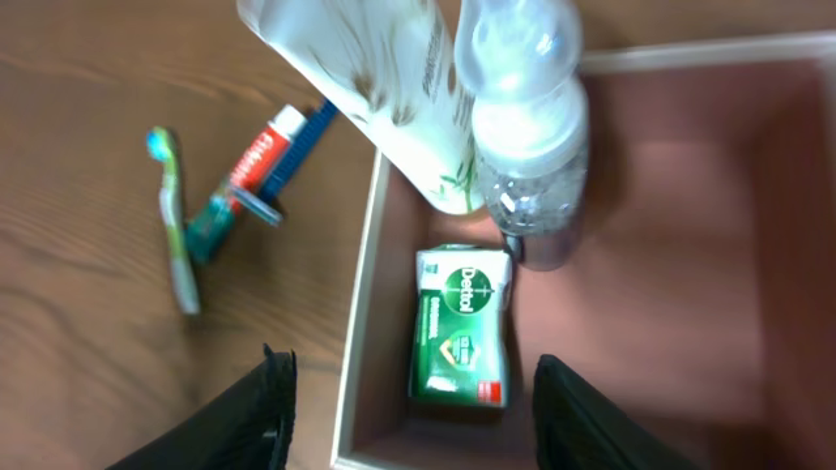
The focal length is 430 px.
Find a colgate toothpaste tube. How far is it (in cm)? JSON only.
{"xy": [207, 230], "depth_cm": 34.5}
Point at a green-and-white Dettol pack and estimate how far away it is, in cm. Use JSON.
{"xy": [460, 360], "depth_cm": 23.4}
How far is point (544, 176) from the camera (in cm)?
16.7
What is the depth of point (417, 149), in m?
0.170
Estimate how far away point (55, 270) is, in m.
0.407
